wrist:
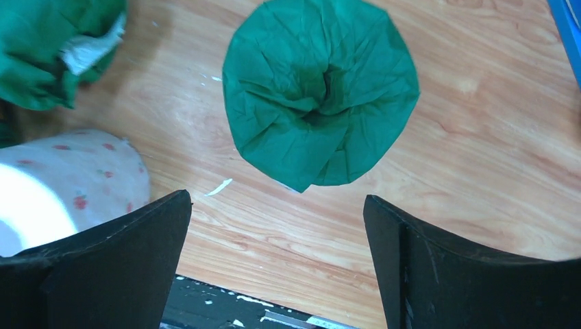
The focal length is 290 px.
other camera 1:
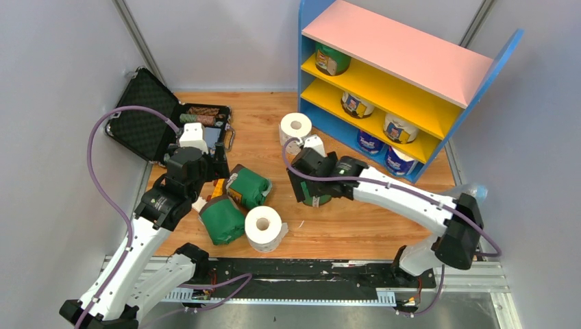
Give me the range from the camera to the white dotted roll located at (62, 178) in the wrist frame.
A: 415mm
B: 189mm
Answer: B
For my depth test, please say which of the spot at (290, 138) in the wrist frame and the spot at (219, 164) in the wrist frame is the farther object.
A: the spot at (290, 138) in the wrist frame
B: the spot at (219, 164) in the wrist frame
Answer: B
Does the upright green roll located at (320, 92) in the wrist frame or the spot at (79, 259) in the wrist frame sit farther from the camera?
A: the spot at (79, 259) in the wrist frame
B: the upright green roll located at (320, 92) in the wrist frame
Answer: B
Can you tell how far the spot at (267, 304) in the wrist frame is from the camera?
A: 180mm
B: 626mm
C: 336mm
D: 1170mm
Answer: C
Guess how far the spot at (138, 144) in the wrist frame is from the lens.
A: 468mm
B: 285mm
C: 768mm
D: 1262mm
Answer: B
